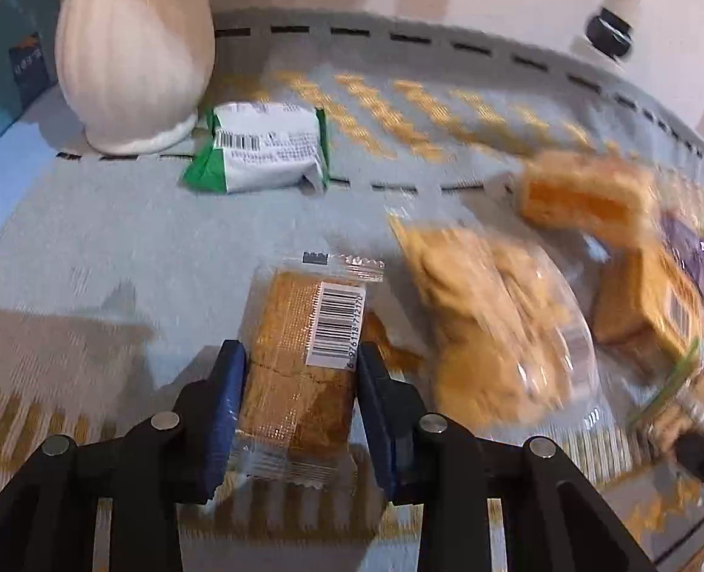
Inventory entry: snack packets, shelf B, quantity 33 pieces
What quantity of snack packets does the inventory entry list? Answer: 33 pieces
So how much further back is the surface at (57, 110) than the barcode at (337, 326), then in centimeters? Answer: 7.6
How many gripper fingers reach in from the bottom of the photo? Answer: Two
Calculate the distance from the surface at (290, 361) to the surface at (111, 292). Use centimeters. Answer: 8.2
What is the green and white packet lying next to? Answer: It is lying next to a cream-coloured, rounded vase-like object.
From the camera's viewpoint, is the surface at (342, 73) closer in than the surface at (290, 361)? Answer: no
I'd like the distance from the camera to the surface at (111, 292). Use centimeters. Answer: 12.7
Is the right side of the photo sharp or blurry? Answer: Somewhat blurry
